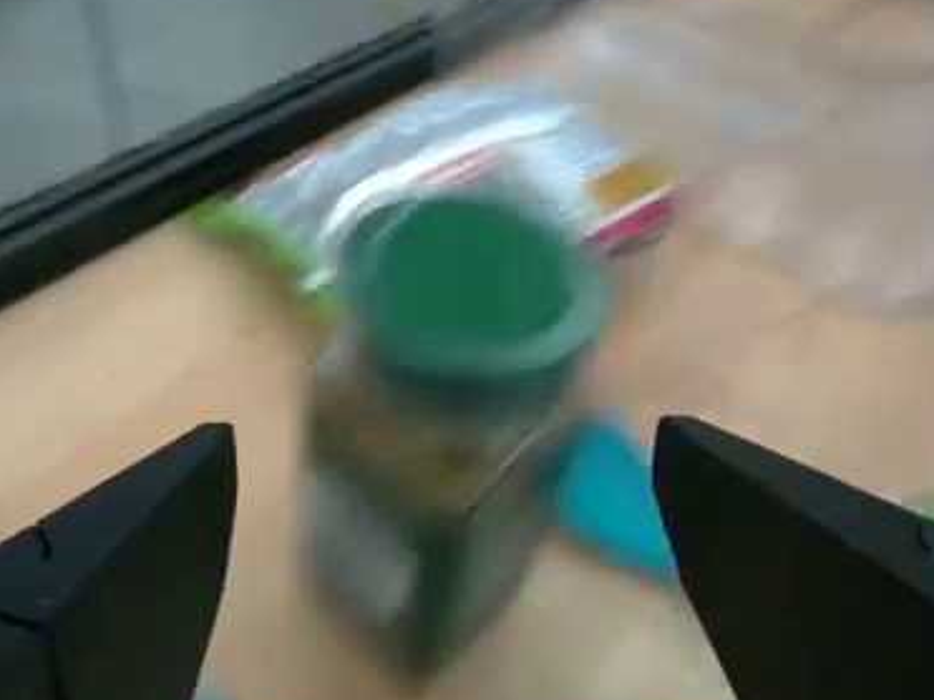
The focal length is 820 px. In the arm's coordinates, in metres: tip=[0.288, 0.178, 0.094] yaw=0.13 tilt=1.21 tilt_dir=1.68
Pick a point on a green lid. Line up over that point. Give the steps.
Green lid: pixel (472, 290)
Spot straight below the gripper: below the picture
Error right in the picture: about 0.007 m
Error up in the picture: about 0.029 m
Picture right, in the arm's axes = (cos(yaw), sin(yaw)) = (cos(0.13), sin(0.13)) = (0.992, 0.130)
Picture up, in the arm's axes = (-sin(yaw), cos(yaw)) = (-0.130, 0.992)
Move = error right * picture right + error up * picture up = 0.007 * (0.992, 0.130) + 0.029 * (-0.130, 0.992) = (0.003, 0.030) m
Goal = tip + move = (0.288, 0.178) + (0.003, 0.030) = (0.291, 0.208) m
Length of the move = sqrt(0.003^2 + 0.030^2) = 0.030 m
Lined up already (within 0.02 m)? 0.030 >= 0.02, so no
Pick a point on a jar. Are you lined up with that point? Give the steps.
Jar: pixel (444, 411)
Spot straight below the gripper: below the picture
Error right in the picture: about 0.003 m
Error up in the picture: about 0.014 m
Picture right, in the arm's axes = (cos(yaw), sin(yaw)) = (cos(0.13), sin(0.13)) = (0.992, 0.130)
Picture up, in the arm's axes = (-sin(yaw), cos(yaw)) = (-0.130, 0.992)
Move = error right * picture right + error up * picture up = 0.003 * (0.992, 0.130) + 0.014 * (-0.130, 0.992) = (0.001, 0.014) m
Goal = tip + move = (0.288, 0.178) + (0.001, 0.014) = (0.289, 0.192) m
Length of the move = sqrt(0.001^2 + 0.014^2) = 0.014 m
Lined up (within 0.02 m)? 0.014 < 0.02, so yes
